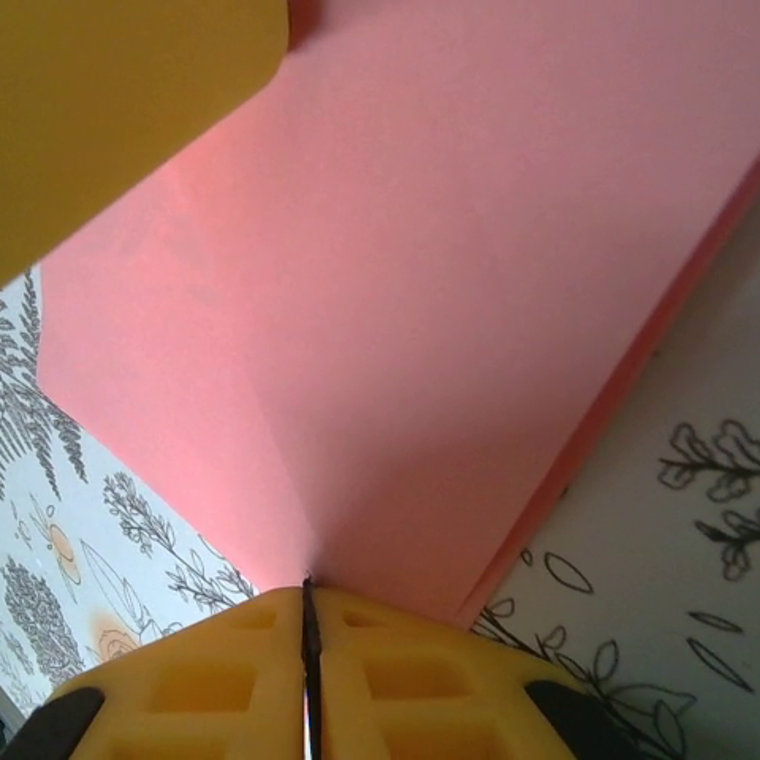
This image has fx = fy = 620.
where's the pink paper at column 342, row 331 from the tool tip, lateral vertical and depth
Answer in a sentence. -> Using the gripper's own axes, the move from the fingertips to the pink paper is 0.3 cm right, 4.7 cm up and 0.3 cm back.
